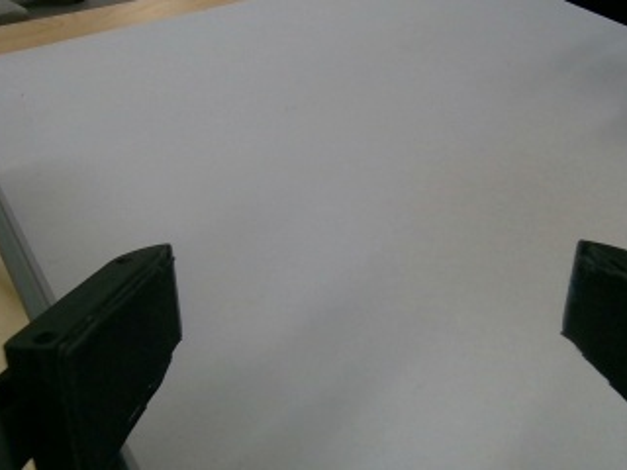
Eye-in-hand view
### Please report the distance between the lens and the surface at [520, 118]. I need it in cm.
32.8 centimetres.

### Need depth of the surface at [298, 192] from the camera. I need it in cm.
25.6 centimetres.

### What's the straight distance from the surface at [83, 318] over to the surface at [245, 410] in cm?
12.3 centimetres.

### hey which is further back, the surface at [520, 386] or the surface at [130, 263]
The surface at [520, 386].

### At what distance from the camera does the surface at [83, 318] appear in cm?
6.5 centimetres.

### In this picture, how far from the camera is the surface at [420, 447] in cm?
16.7 centimetres.

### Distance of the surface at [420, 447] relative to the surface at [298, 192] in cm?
15.0 centimetres.

